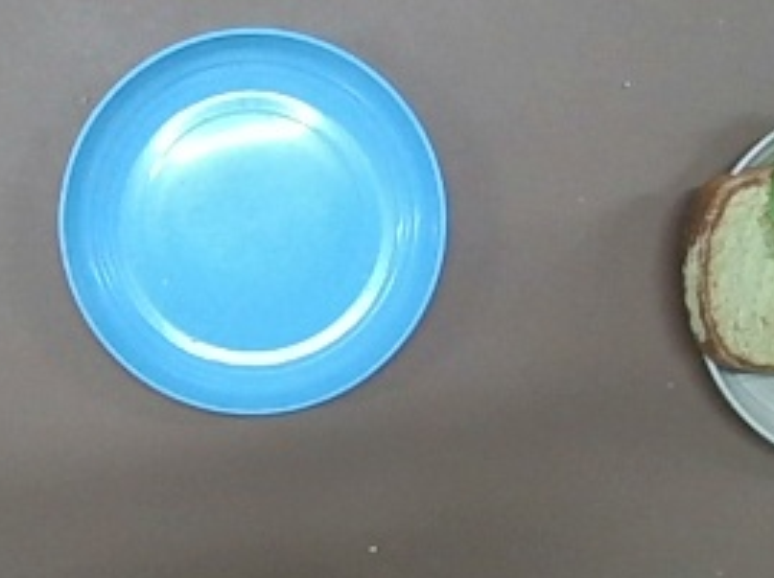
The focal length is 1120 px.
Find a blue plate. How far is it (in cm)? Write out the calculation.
Position in the image: (251, 214)
Opposite edges: (61, 221), (444, 221)
Size in the image = 444 − 61 = 383 px
Actual size ≈ 19.8 cm
Depth = focal length × actual size ÷ size in the image = 1120 × 19.8 ÷ 383 = 57.9 cm
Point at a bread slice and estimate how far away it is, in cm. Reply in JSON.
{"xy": [743, 286], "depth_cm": 56.2}
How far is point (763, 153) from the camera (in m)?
0.592
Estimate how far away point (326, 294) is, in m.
0.593
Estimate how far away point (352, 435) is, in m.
0.604
